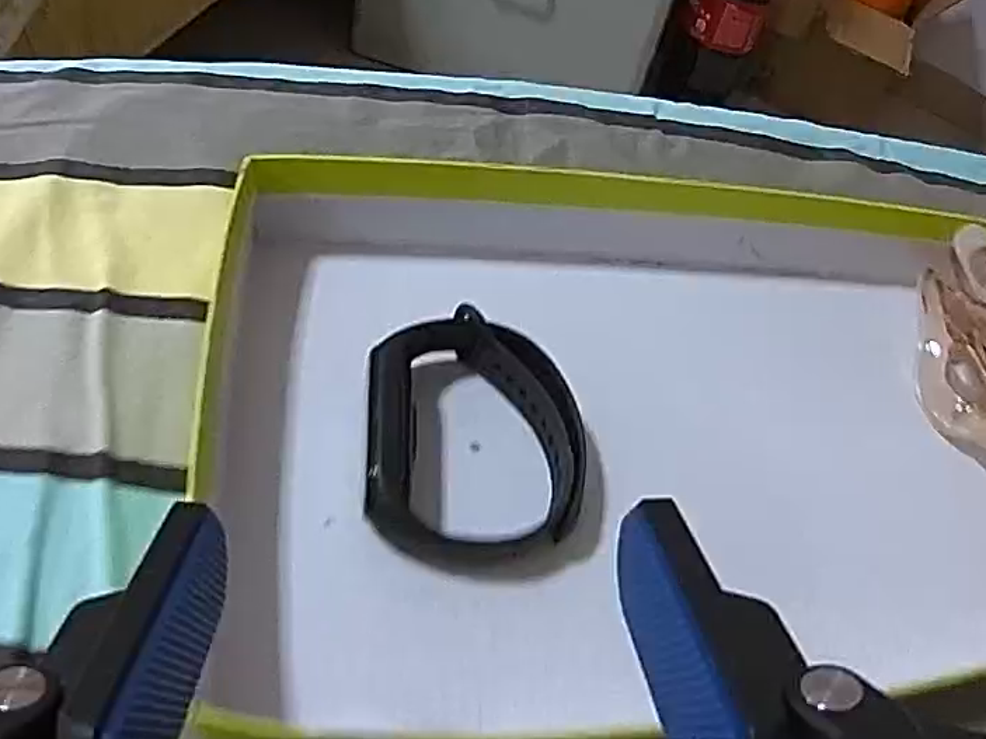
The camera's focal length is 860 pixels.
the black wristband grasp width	2.1 inches.
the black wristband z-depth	8.6 inches.
